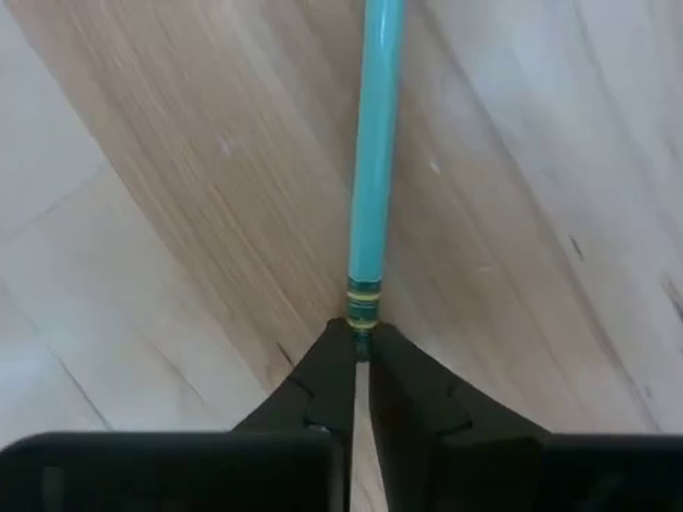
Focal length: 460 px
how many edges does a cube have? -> a cube has 12 edges.
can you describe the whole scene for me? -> two dark gripper fingers come in from the bottom and pinch the end of a teal pencil with green and yellow bands. the pencil points up toward the top of the photo. behind it is a pale wood surface with visible grain and plank seams.
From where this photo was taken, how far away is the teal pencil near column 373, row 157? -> Around 3.4 inches
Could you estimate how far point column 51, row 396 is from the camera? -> Around 4.2 inches
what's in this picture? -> a black gripper is holding one end of a teal pencil over a light wooden surface.
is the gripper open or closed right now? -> it's closed on the thing it's holding.
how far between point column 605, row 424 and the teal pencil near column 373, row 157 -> Around 3.0 inches
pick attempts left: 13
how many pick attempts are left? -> there are 13 pick attempts left.
